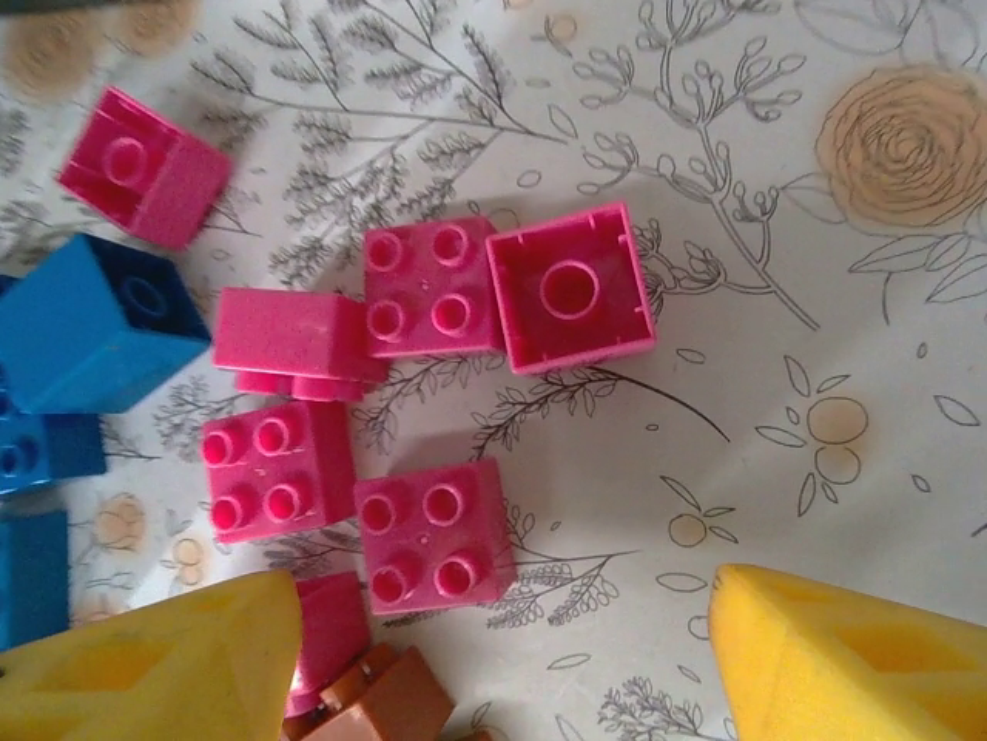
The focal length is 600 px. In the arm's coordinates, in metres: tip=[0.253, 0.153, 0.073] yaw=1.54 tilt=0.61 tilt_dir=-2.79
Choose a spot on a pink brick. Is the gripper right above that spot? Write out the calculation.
Pink brick: pixel (434, 525)
Spot straight below the gripper: (563, 540)
Error right in the picture ≈ -0.027 m
Error up in the picture ≈ 0.006 m
Picture right, in the arm's axes = (cos(yaw), sin(yaw)) = (cos(1.54), sin(1.54)) = (0.031, 1.000)
Picture up, in the arm's axes = (-sin(yaw), cos(yaw)) = (-1.000, 0.031)
Move = error right · picture right + error up · picture up = -0.027 · (0.031, 1.000) + 0.006 · (-1.000, 0.031) = (-0.007, -0.027) m
Goal = tip + move = (0.253, 0.153) + (-0.007, -0.027) = (0.246, 0.126) m
Length of the move = √((-0.007)² + (-0.027)²) = 0.028 m
Lined up (within 0.02 m)? 0.028 ≥ 0.02, so no
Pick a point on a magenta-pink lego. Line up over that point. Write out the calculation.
Magenta-pink lego: pixel (142, 170)
Spot straight below the gripper: (563, 540)
Error right in the picture ≈ -0.107 m
Error up in the picture ≈ 0.100 m
Picture right, in the arm's axes = (cos(yaw), sin(yaw)) = (cos(1.54), sin(1.54)) = (0.031, 1.000)
Picture up, in the arm's axes = (-sin(yaw), cos(yaw)) = (-1.000, 0.031)
Move = error right · picture right + error up · picture up = -0.107 · (0.031, 1.000) + 0.100 · (-1.000, 0.031) = (-0.103, -0.104) m
Goal = tip + move = (0.253, 0.153) + (-0.103, -0.104) = (0.150, 0.049) m
Length of the move = √((-0.103)² + (-0.104)²) = 0.146 m
Lined up to begin with (within 0.02 m)? 0.146 ≥ 0.02, so no
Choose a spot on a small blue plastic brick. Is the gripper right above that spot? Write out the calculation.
Small blue plastic brick: pixel (101, 324)
Spot straight below the gripper: (563, 540)
Error right in the picture ≈ -0.109 m
Error up in the picture ≈ 0.056 m
Picture right, in the arm's axes = (cos(yaw), sin(yaw)) = (cos(1.54), sin(1.54)) = (0.031, 1.000)
Picture up, in the arm's axes = (-sin(yaw), cos(yaw)) = (-1.000, 0.031)
Move = error right · picture right + error up · picture up = -0.109 · (0.031, 1.000) + 0.056 · (-1.000, 0.031) = (-0.059, -0.107) m
Goal = tip + move = (0.253, 0.153) + (-0.059, -0.107) = (0.194, 0.046) m
Length of the move = √((-0.059)² + (-0.107)²) = 0.122 m
Lined up (within 0.02 m)? 0.122 ≥ 0.02, so no
